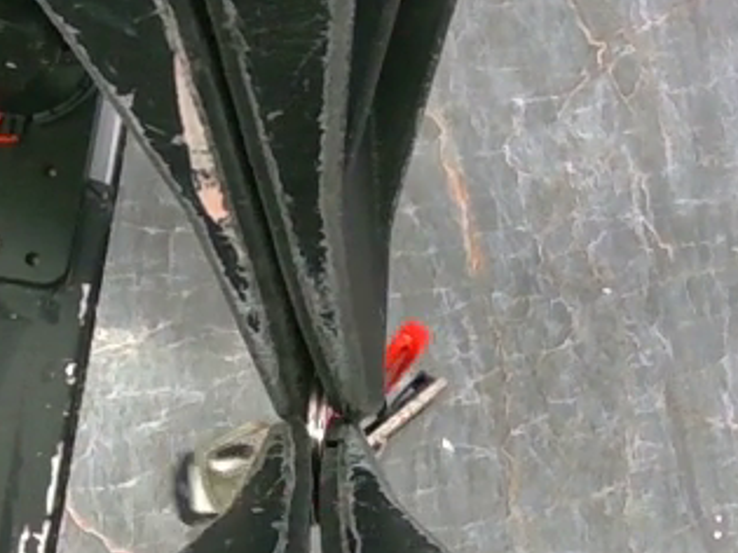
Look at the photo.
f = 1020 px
Query: I want to know how far point column 31, row 207 is from the camera. Answer in cm. Roughly is fine. Say it as you would aloud.
Result: Forty-three centimetres
Query: I want to know how far point column 610, row 160 is from the camera. Answer in cm. Roughly is fine. Say it as you would aloud.
Result: Fifty centimetres
Query: I want to know how far point column 446, row 291 is from the camera. Answer in cm. Roughly is fine. Say it as you would aloud.
Result: Forty-seven centimetres
Query: I want to know how far point column 151, row 352 is from the camera. Answer in cm. Roughly is fine. Say it as you would aloud.
Result: Forty-three centimetres
Query: I want to know how far point column 214, row 420 is from the camera. Answer in cm. Roughly is fine. Say it as you would aloud.
Result: Forty-three centimetres
Query: I want to know how far point column 19, row 451 is from the camera. Answer in cm. Roughly is fine. Say it as you would aloud.
Result: Forty-one centimetres
